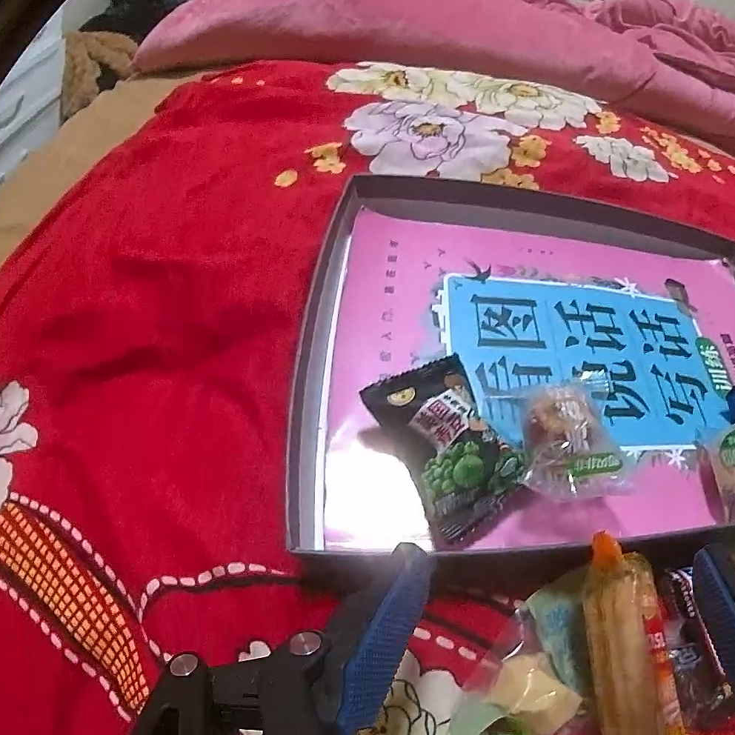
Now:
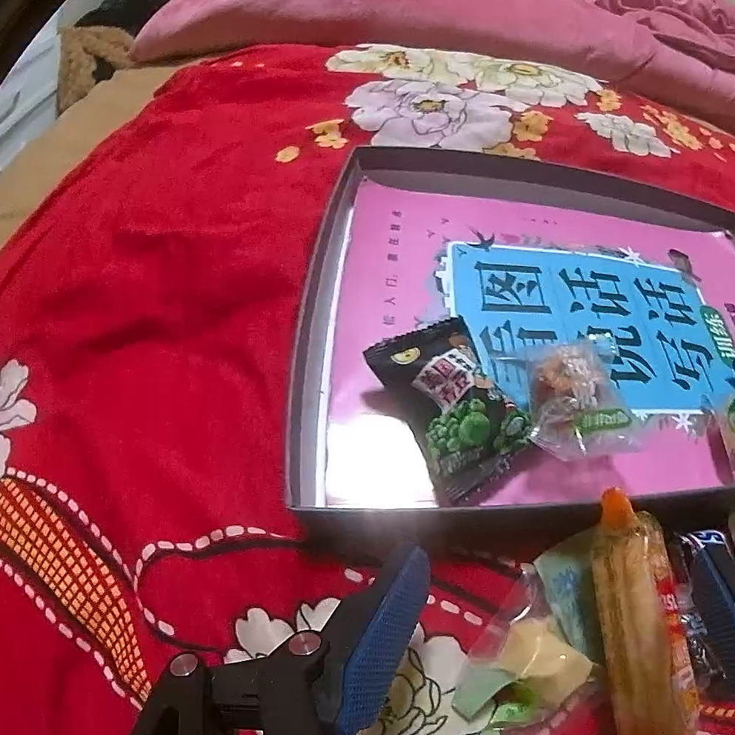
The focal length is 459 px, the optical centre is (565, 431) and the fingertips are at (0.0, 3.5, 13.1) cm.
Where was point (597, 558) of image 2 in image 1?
[588, 598]
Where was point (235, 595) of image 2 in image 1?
[237, 629]
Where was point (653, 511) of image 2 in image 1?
[643, 551]
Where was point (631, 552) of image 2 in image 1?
[620, 594]
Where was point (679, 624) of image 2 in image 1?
[666, 660]
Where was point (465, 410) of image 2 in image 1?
[460, 453]
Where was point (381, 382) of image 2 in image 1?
[378, 421]
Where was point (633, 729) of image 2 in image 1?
out of view
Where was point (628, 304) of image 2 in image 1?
[623, 337]
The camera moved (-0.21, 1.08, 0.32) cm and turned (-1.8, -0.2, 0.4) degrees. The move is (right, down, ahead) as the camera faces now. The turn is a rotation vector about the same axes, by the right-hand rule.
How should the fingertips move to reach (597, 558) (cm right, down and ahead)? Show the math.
Match in image 1: (588, 598)
Lens distortion: too large to triangulate
Estimated depth: about 15.2 cm
Right of the camera = (x - centre x) * depth / focal length = (597 - 565) * 15.2 / 459 = 1.1 cm
Down from the camera = (y - centre y) * depth / focal length = (558 - 431) * 15.2 / 459 = 4.2 cm
Offset = (right, down, depth) - fingertips = (1.1, 4.2, 15.2) - (0.0, 3.5, 13.1) = (1.1, 0.7, 2.1) cm
If I closed now, would that point be between the fingertips? no
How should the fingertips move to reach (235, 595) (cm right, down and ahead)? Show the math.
Match in image 1: (237, 629)
Lens distortion: too large to triangulate
Estimated depth: about 11.8 cm
Right of the camera: about -11.2 cm
Down from the camera: about 5.5 cm
Offset = (right, down, depth) - fingertips = (-11.2, 5.5, 11.8) - (0.0, 3.5, 13.1) = (-11.2, 2.0, -1.3) cm
If I closed now, would that point be between the fingertips? no
